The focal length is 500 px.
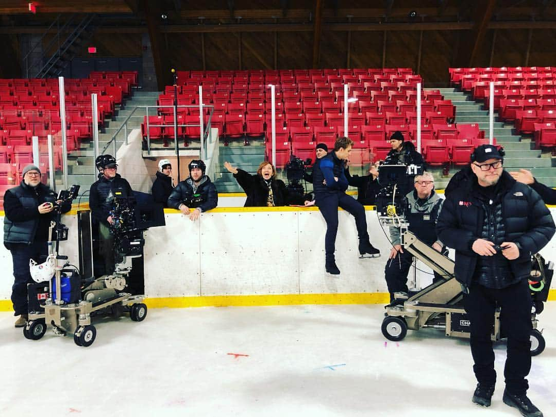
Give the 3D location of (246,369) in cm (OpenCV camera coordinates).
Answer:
(-23, 115, 362)

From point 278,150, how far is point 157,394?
3761 millimetres

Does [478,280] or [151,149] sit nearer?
[478,280]

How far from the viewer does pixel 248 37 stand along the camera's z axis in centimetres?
1628

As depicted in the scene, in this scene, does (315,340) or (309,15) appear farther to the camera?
(309,15)

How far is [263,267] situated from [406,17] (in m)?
13.3

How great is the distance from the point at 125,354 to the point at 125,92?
10.5 m

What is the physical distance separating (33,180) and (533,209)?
4.09m

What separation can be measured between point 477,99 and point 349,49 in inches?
236

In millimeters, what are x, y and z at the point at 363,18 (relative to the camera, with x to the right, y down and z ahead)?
(2743, -6098, 16158)

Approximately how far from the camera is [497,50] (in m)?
16.6

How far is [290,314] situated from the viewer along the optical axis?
5145 millimetres

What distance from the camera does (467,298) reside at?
2920mm

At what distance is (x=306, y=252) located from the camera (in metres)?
5.55

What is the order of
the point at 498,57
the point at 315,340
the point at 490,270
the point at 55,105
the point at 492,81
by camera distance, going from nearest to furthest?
the point at 490,270
the point at 315,340
the point at 55,105
the point at 492,81
the point at 498,57

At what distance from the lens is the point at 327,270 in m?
5.34

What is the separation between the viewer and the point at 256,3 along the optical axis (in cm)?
1569

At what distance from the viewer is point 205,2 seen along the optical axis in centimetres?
1561

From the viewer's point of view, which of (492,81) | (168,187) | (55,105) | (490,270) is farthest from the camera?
(492,81)

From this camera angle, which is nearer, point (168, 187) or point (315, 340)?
point (315, 340)

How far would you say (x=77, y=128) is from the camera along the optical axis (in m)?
6.27

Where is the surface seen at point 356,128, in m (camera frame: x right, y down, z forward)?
(1.03, -1.04, 6.56)

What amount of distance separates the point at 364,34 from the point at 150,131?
33.3ft
